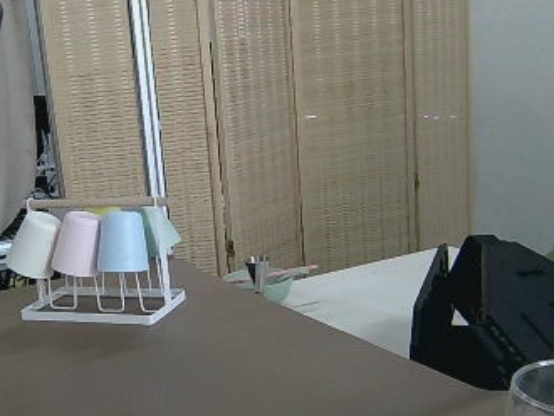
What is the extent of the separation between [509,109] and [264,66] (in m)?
1.411

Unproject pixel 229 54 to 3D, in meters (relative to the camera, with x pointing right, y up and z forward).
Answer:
(-0.122, 0.383, 1.976)

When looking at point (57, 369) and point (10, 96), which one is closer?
point (57, 369)

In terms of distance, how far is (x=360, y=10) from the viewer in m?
2.352

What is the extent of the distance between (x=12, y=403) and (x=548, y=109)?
8.589 feet

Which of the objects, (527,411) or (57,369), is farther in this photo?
(57,369)

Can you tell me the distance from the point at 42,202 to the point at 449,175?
175.8cm

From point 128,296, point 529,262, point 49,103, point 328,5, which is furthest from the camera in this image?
point 328,5

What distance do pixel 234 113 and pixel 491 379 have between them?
4.091 feet

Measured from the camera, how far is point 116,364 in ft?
3.112

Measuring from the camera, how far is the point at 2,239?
6.336 feet

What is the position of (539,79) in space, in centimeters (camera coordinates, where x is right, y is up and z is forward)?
(95.9, 46.8, 306.2)

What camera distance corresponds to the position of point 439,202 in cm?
263.9

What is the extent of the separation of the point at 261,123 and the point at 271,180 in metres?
0.164

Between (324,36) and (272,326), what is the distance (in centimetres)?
140.7

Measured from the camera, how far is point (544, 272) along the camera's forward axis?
41.05 inches

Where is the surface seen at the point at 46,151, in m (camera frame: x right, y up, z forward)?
(-0.611, 0.152, 2.021)

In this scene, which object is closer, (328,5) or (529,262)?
(529,262)

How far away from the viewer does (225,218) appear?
197.6 cm

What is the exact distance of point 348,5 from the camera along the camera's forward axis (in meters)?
2.327

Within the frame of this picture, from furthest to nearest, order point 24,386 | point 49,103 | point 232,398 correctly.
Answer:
1. point 49,103
2. point 24,386
3. point 232,398

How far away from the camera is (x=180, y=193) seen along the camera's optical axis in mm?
1946

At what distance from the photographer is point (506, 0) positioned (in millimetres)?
3151
